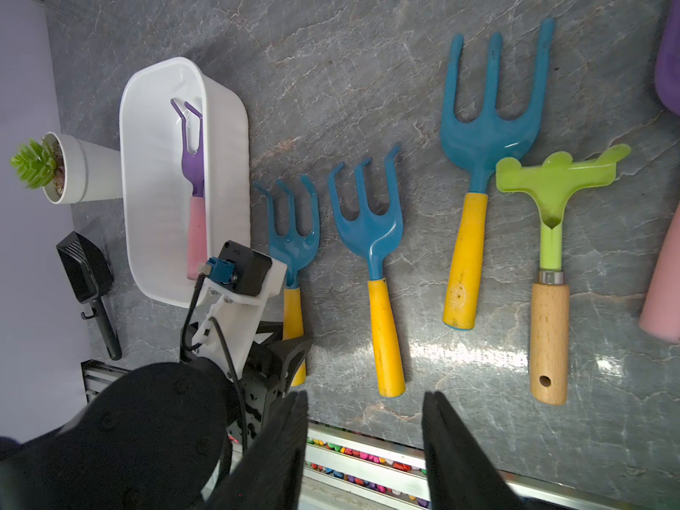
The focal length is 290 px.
What is the longest measurement of the wooden handle at (551, 296)? Round it. Answer in a sentence.
It comes to about 8 centimeters.
What is the depth value of the potted plant at (75, 168)? Round it. Answer in a sentence.
I'd estimate 38 centimeters.
